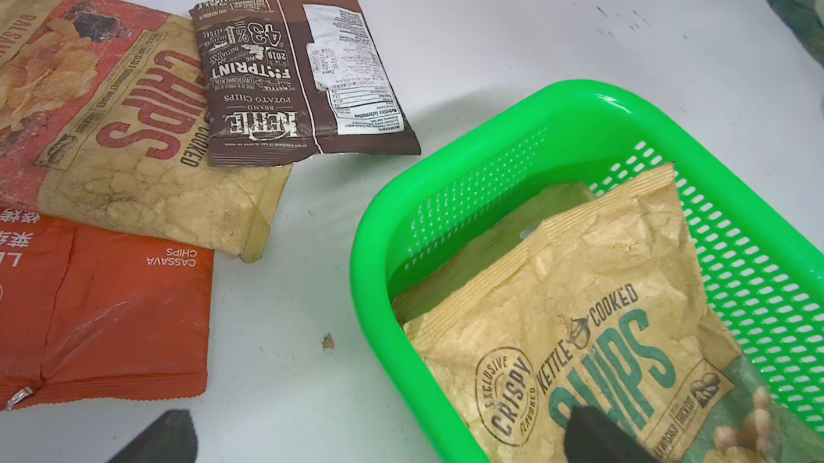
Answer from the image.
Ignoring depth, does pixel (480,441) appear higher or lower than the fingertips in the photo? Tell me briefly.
Pixel (480,441) is lower in the photo.
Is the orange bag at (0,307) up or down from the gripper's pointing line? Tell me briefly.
It's down in the gripper's frame.
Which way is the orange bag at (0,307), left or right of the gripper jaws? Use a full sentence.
From the hand's current position, the orange bag at (0,307) is to the left.
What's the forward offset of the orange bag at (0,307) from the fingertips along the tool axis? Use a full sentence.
Ignoring sideways offset, the orange bag at (0,307) is ahead of the fingertips along the tool axis by 11.0 cm.
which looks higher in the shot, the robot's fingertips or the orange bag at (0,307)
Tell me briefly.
The orange bag at (0,307) is higher in the shot.
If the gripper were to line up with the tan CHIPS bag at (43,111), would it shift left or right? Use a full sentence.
To center on the tan CHIPS bag at (43,111), the arm must translate left.
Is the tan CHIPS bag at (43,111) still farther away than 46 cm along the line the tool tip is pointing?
No
